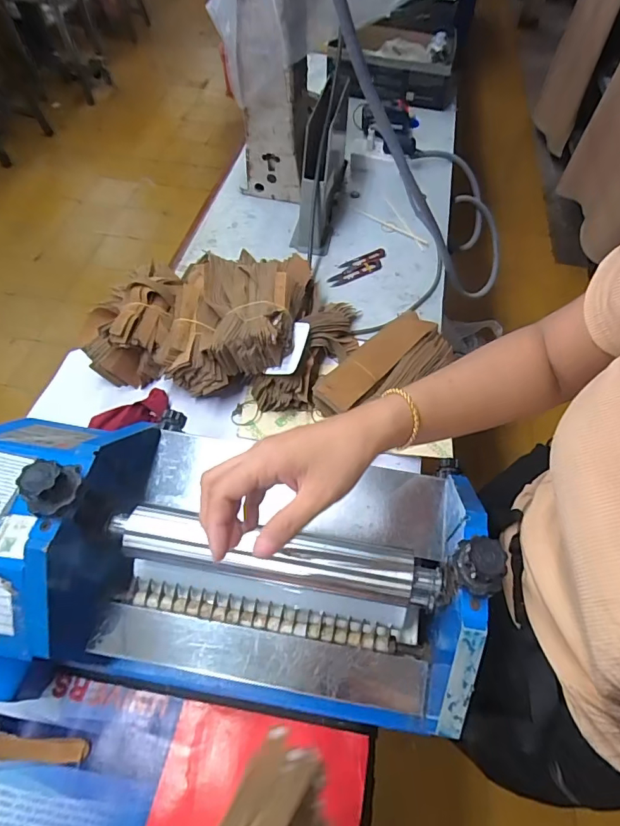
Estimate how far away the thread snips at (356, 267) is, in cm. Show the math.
Endpoints: (327, 281), (385, 256)
Actual span ≈ 12.2 cm
Span in the image = √((385 − 327)² + (281 − 256)²) = 63 px
Focal length ≈ 460 px
Depth = focal length × actual span / span in the image = 460 × 12.2 / 63 = 89.1 cm
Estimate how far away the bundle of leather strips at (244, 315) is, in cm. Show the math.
Endpoints: (173, 305), (308, 305)
Actual span ≈ 21.0 cm
Span in the image = 308 − 173 = 135 px
Depth = focal length × actual span / span in the image = 460 × 21.0 / 135 = 71.6 cm
